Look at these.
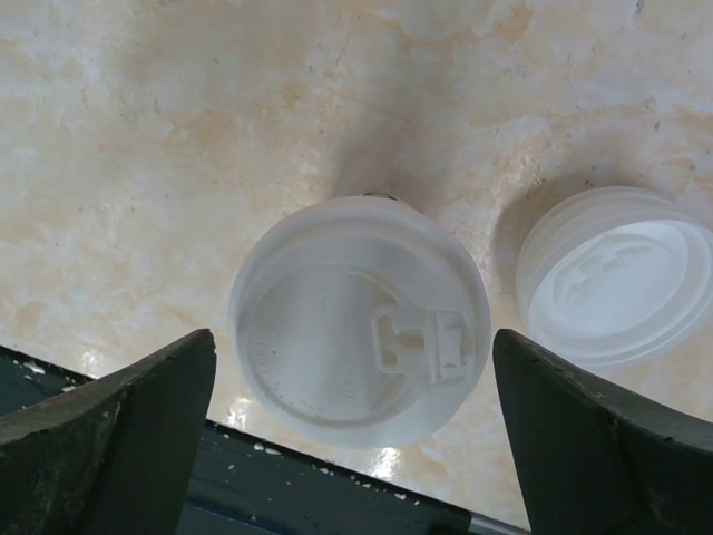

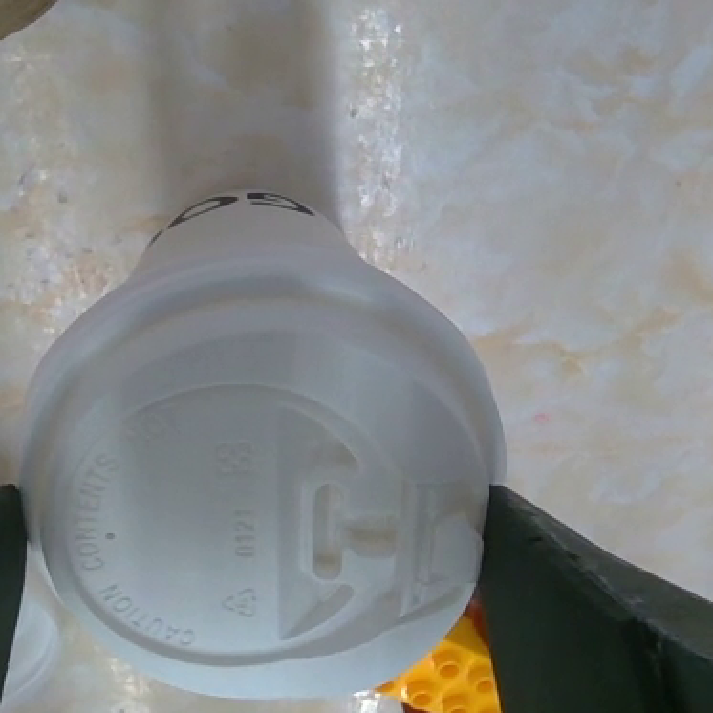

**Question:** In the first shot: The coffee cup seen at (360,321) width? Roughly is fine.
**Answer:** 3 in.

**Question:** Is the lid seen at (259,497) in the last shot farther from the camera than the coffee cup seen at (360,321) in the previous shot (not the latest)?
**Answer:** No.

